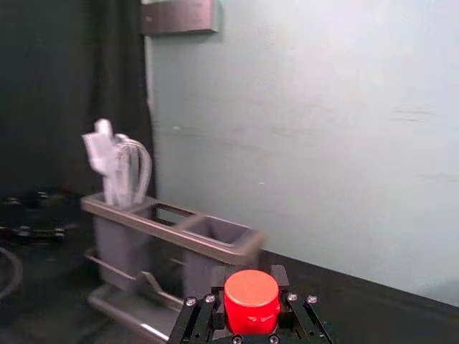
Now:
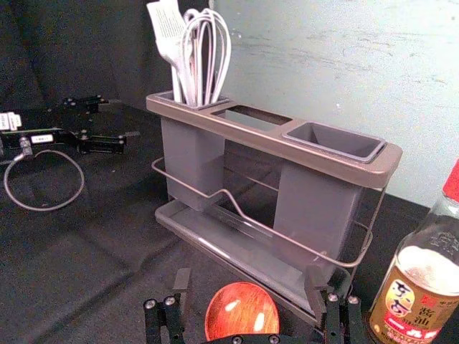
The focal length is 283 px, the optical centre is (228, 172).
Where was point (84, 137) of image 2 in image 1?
[23, 233]
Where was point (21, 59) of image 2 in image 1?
out of view
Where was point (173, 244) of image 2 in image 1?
[104, 325]
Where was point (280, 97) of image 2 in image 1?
[216, 177]
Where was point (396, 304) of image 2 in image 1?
out of view
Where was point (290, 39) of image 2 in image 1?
[220, 131]
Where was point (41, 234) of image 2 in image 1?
out of view
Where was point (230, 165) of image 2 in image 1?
[165, 245]
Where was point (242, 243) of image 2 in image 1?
[167, 317]
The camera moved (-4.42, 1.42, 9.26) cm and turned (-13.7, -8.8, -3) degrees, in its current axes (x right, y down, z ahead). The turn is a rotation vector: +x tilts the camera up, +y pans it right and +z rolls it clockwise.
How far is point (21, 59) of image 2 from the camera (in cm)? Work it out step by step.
In image 1: out of view, so can't triangulate
Depth by eye ~ 65.4 cm
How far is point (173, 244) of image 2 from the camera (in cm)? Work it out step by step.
In image 1: (104, 325)
Lens distortion: small
Corrected for the turn = (104, 325) rotated by (13.7, 8.8, 3) degrees = (156, 236)
Disparity in x = 156 - 173 = -17 px
Pixels from centre = 156 - 228 = -72 px
Depth = (focal length * move right - pixels from centre * move ahead) / disparity = (283 * (-4.42) - (-72) * 9.26) / (-17) = (-1250.86 - (-666.72)) / (-17) = -584.14 / (-17) = 34.4 cm
